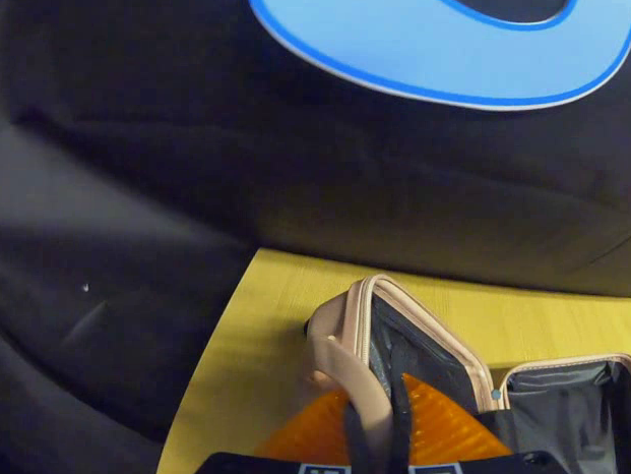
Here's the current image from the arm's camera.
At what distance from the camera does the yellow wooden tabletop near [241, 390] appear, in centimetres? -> 35.6 centimetres
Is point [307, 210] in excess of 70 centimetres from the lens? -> no
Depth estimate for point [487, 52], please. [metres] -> 0.159 metres
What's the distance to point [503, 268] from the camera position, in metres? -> 0.407 metres
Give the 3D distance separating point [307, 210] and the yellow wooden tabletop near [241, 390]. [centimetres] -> 25.8 centimetres
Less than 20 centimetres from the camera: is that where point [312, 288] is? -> no
